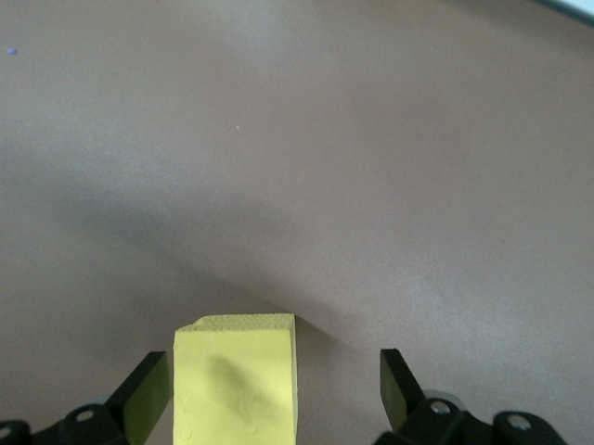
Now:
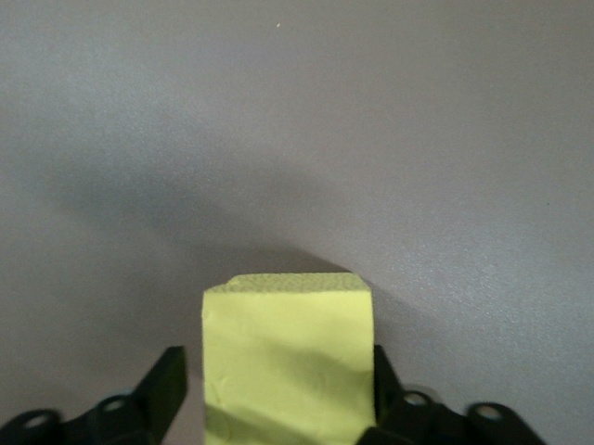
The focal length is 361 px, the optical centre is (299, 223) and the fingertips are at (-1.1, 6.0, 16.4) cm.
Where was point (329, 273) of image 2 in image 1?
[273, 314]
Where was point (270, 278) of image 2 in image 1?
[227, 319]
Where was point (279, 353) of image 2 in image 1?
[227, 376]
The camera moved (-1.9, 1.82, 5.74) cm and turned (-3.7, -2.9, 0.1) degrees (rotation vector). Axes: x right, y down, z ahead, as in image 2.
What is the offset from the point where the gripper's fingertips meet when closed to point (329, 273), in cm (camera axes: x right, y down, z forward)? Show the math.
Match in image 1: (273, 314)
Lens distortion: small
Without the rotation = (273, 314) rotated by (3.7, 2.9, -0.1) degrees = (292, 289)
Disparity in x = 292 - 329 = -37 px
Pixels from centre = 292 - 299 = -7 px
Depth = (focal length * move right - pixels from centre * move ahead) / disparity = (361 * (-1.9) - (-7) * 5.74) / (-37) = (-685.9 - (-40.18)) / (-37) = -645.72 / (-37) = 17.5 cm
Right of the camera = (x - centre x) * depth / focal length = (329 - 299) * 17.5 / 361 = 1.5 cm
Down from the camera = (y - centre y) * depth / focal length = (273 - 223) * 17.5 / 361 = 2.4 cm
From the fingertips = (right, down, depth) - fingertips = (1.5, 2.4, 17.5) - (-1.1, 6.0, 16.4) = (2.6, -3.6, 1.1) cm
Would closing now pinch that exact spot? no
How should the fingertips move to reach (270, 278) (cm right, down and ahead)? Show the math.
Match in image 1: (227, 319)
Lens distortion: small
Without the rotation = (227, 319) rotated by (3.7, 2.9, -0.1) degrees = (247, 294)
Disparity in x = 247 - 270 = -23 px
Pixels from centre = 247 - 299 = -52 px
Depth = (focal length * move right - pixels from centre * move ahead) / disparity = (361 * (-1.9) - (-52) * 5.74) / (-23) = (-685.9 - (-298.48)) / (-23) = -387.42 / (-23) = 16.8 cm
Right of the camera = (x - centre x) * depth / focal length = (270 - 299) * 16.8 / 361 = -1.3 cm
Down from the camera = (y - centre y) * depth / focal length = (278 - 223) * 16.8 / 361 = 2.6 cm
From the fingertips = (right, down, depth) - fingertips = (-1.3, 2.6, 16.8) - (-1.1, 6.0, 16.4) = (-0.2, -3.4, 0.4) cm
Would closing now pinch that exact spot? no
